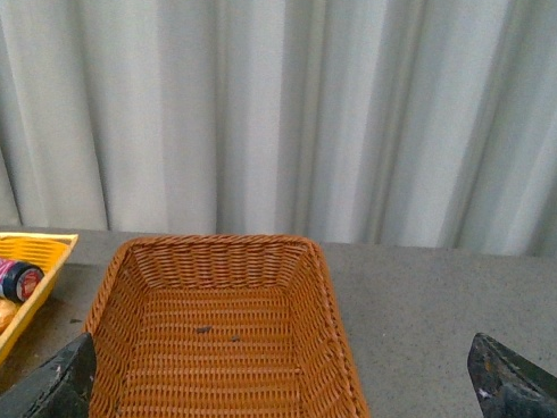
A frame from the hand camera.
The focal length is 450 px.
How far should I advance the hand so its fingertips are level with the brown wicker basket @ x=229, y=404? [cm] Approximately 20.6 cm.
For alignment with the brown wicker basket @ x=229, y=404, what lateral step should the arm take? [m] Left by 0.015 m.
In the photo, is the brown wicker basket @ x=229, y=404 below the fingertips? Yes.
